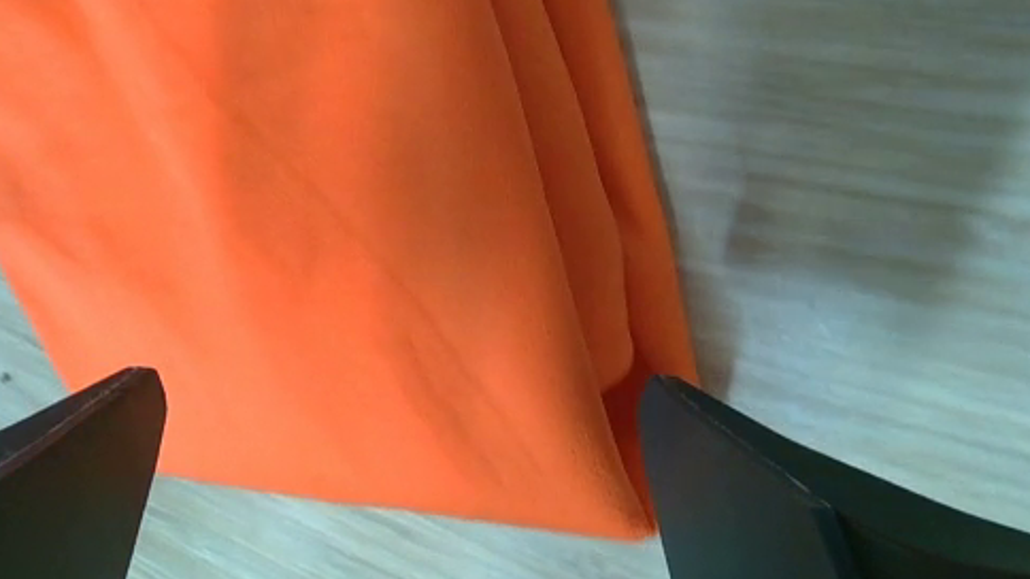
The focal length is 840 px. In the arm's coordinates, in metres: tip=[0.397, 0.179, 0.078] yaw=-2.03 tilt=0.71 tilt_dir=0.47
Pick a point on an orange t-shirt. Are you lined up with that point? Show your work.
Orange t-shirt: pixel (252, 56)
Going straight down, the gripper lands at: (460, 336)
Error right in the image ≈ -0.051 m
Error up in the image ≈ 0.049 m
Image right, in the arm's axes = (cos(yaw), sin(yaw)) = (cos(-2.03), sin(-2.03)) = (-0.443, -0.896)
Image up, in the arm's axes = (-sin(yaw), cos(yaw)) = (0.896, -0.443)
Move = error right · image right + error up · image up = -0.051 · (-0.443, -0.896) + 0.049 · (0.896, -0.443) = (0.066, 0.024) m
New position = tip + move = (0.397, 0.179) + (0.066, 0.024) = (0.463, 0.203) m
Length of the move = √(0.066² + 0.024²) = 0.070 m
Lined up (within 0.02 m)? 0.070 ≥ 0.02, so no
